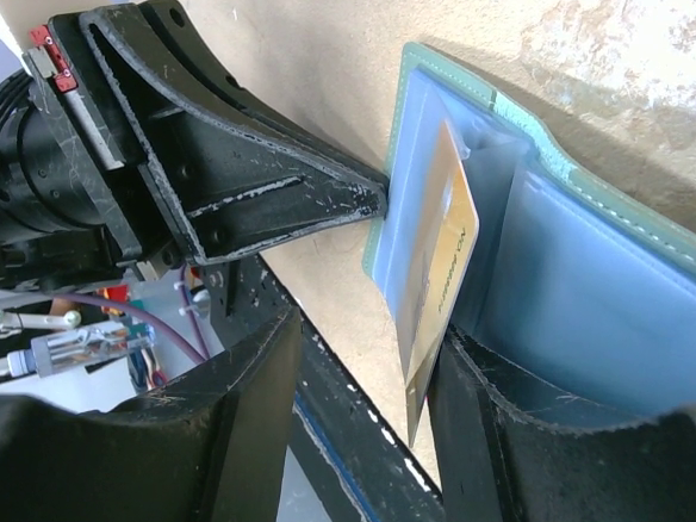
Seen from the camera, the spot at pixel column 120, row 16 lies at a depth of 16.1 cm.
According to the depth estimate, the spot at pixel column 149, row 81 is 16.4 cm from the camera.
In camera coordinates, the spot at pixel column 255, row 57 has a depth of 28.0 cm.
